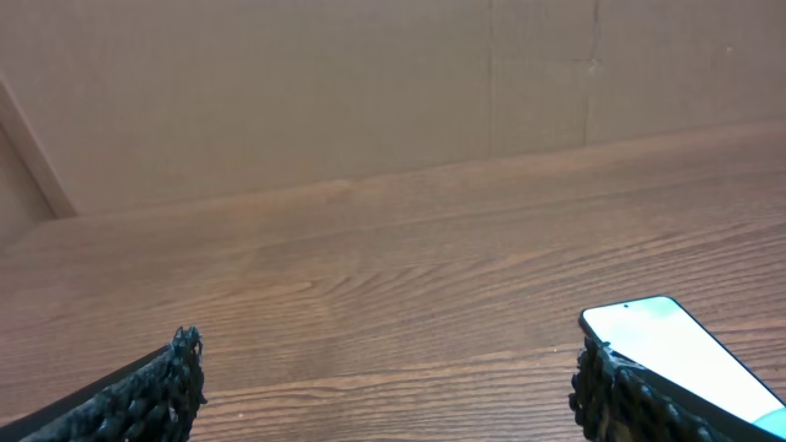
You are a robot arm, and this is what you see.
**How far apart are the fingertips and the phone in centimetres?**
around 27 centimetres

